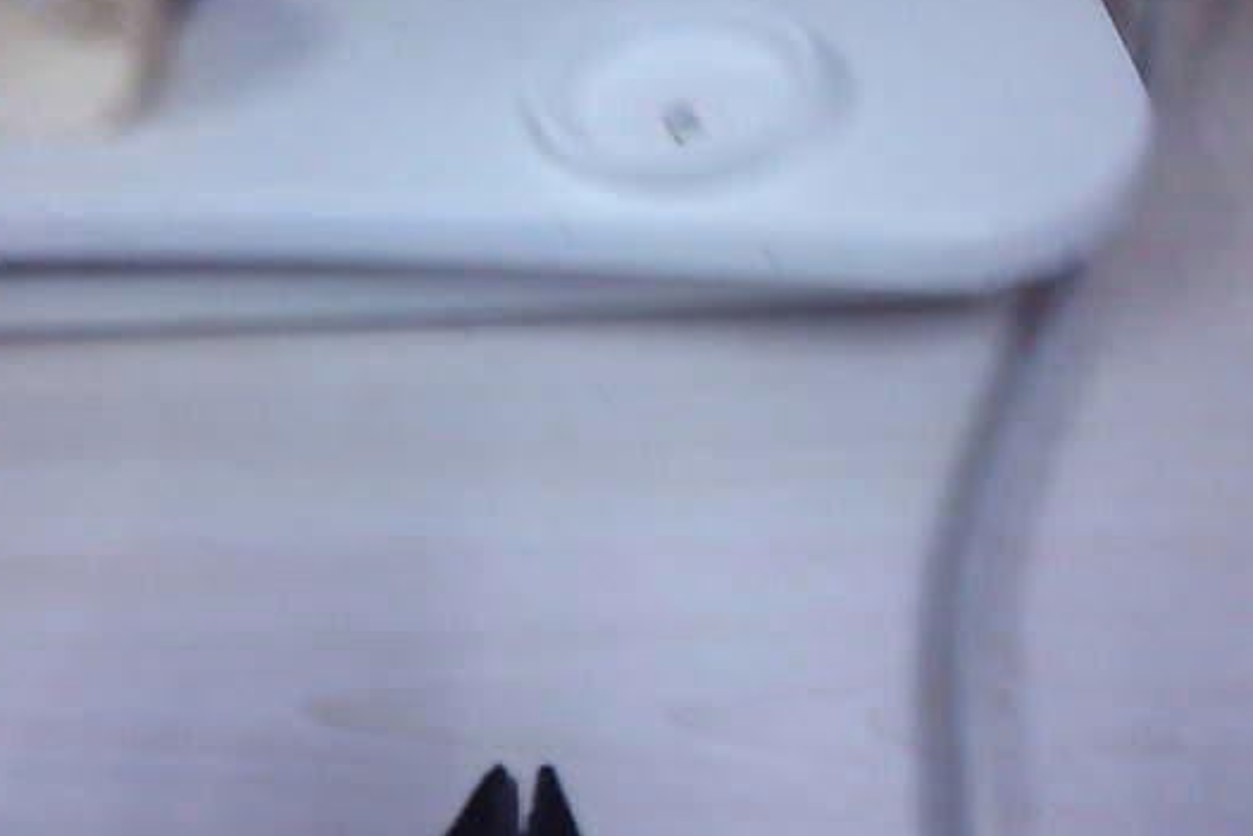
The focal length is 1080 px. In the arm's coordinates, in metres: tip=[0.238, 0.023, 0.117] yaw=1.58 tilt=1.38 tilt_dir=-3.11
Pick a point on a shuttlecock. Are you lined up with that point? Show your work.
Shuttlecock: pixel (29, 8)
Going straight down, the gripper lands: below the picture
Gap right in the picture ≈ -0.155 m
Gap up in the picture ≈ 0.223 m
Picture right, in the arm's axes = (cos(yaw), sin(yaw)) = (cos(1.58), sin(1.58)) = (-0.009, 1.000)
Picture up, in the arm's axes = (-sin(yaw), cos(yaw)) = (-1.000, -0.009)
Move = gap right * picture right + gap up * picture up = -0.155 * (-0.009, 1.000) + 0.223 * (-1.000, -0.009) = (-0.222, -0.157) m
New position = tip + move = (0.238, 0.023) + (-0.222, -0.157) = (0.016, -0.134) m
Distance to move = sqrt((-0.222)^2 + (-0.157)^2) = 0.272 m
Lined up (within 0.02 m)? 0.272 >= 0.02, so no
